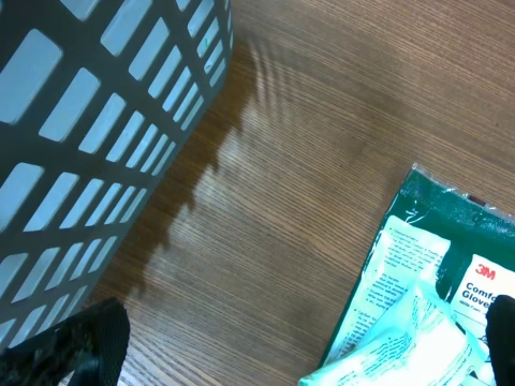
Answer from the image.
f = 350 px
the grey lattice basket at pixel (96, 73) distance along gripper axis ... 0.055 m
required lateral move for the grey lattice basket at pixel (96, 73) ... left
